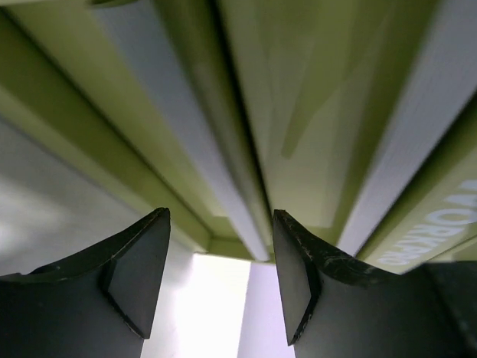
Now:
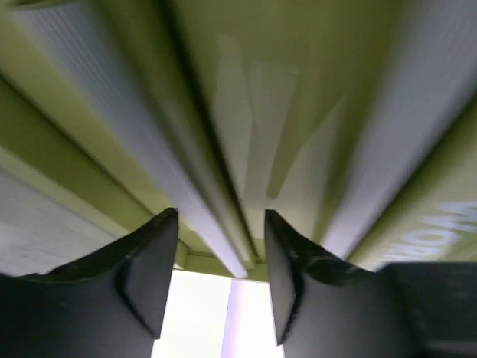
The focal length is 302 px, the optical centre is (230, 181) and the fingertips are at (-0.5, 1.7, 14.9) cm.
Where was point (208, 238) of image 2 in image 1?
[235, 219]
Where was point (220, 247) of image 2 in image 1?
[246, 230]
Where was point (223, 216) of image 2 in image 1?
[251, 200]
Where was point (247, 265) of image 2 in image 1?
[269, 249]
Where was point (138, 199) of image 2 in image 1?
[171, 183]
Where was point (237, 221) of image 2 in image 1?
[263, 206]
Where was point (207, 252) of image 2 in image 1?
[232, 235]
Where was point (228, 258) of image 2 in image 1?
[252, 241]
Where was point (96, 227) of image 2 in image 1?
[128, 208]
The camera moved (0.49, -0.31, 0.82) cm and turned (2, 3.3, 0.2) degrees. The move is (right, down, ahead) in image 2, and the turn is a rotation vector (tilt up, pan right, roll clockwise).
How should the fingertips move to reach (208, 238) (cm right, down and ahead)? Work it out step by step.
Match in image 1: (235, 219)
Lens distortion: small
Without the rotation = (235, 219) rotated by (-2, -3.3, -0.2) degrees = (218, 230)
Shift in x = 218 - 208 = 10 px
Pixels from centre = 218 - 230 = -12 px
Depth = (focal length * move right - pixels from centre * move ahead) / shift = (302 * 0.49 - (-12) * 0.82) / 10 = (147.98 - (-9.84)) / 10 = 157.82 / 10 = 15.8 cm
Right of the camera = (x - centre x) * depth / focal length = (208 - 230) * 15.8 / 302 = -1.2 cm
Down from the camera = (y - centre y) * depth / focal length = (238 - 181) * 15.8 / 302 = 3.0 cm
Offset = (right, down, depth) - fingertips = (-1.2, 3.0, 15.8) - (-0.5, 1.7, 14.9) = (-0.7, 1.3, 0.9) cm
Between the fingers? maybe
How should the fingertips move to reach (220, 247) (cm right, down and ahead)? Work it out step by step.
Match in image 1: (246, 230)
Lens distortion: small
Without the rotation = (246, 230) rotated by (-2, -3.3, -0.2) degrees = (229, 241)
Shift in x = 229 - 220 = 9 px, too small to triangulate
Estimated depth ~ 17.5 cm
Right of the camera = (x - centre x) * depth / focal length = (220 - 230) * 17.5 / 302 = -0.6 cm
Down from the camera = (y - centre y) * depth / focal length = (247 - 181) * 17.5 / 302 = 3.8 cm
Offset = (right, down, depth) - fingertips = (-0.6, 3.8, 17.5) - (-0.5, 1.7, 14.9) = (-0.1, 2.1, 2.6) cm
Between the fingers? no
